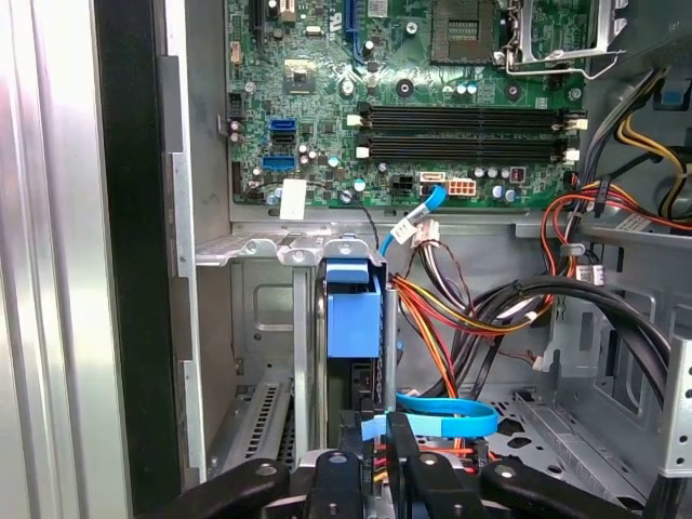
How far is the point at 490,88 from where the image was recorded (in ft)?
0.956

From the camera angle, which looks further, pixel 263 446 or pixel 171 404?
pixel 263 446

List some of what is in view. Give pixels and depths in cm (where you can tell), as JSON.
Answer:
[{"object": "light blue data cable", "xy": [449, 409]}, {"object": "disk", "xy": [356, 318], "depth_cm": 16.9}, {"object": "green motherboard", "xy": [400, 97], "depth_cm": 29.1}, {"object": "open computer case", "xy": [249, 297], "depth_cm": 32.4}]

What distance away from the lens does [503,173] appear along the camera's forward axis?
291 mm

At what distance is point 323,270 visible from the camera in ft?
0.557

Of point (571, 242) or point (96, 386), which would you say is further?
point (571, 242)

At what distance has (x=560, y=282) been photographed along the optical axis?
256 mm

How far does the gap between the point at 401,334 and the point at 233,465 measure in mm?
158

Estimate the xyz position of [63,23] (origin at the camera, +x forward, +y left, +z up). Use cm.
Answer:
(13.5, 9.0, 7.7)

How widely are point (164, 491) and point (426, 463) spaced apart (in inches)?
4.37

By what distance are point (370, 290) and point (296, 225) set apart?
0.479ft

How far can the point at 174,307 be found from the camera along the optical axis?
0.510 feet

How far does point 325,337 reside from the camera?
0.175 metres

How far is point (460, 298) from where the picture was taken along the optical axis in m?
0.294

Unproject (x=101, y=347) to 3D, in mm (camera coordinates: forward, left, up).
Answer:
(151, 87, -29)

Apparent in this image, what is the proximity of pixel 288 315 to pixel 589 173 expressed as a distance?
0.238 meters

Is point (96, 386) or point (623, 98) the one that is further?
point (623, 98)

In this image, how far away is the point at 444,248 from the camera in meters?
0.319
